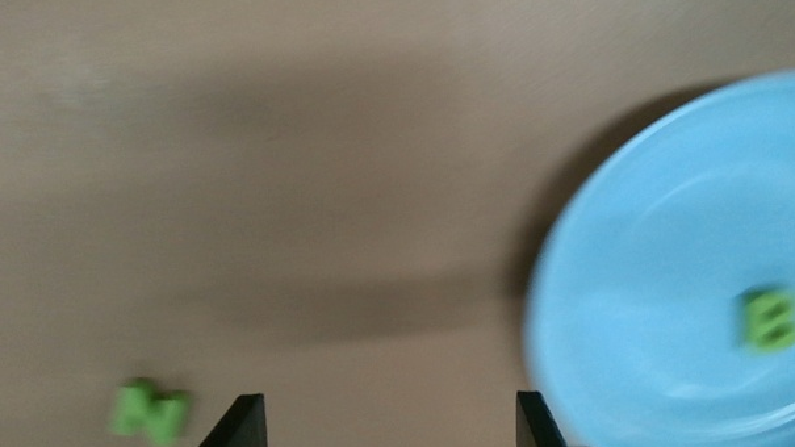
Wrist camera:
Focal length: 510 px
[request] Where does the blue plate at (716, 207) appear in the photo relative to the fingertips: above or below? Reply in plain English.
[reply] The blue plate at (716, 207) appears above the fingertips in the photo.
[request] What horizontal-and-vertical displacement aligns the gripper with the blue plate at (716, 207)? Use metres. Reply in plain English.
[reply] Slide 0.137 metres to the right and 0.060 metres up.
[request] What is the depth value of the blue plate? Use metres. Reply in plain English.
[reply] About 0.216 metres.
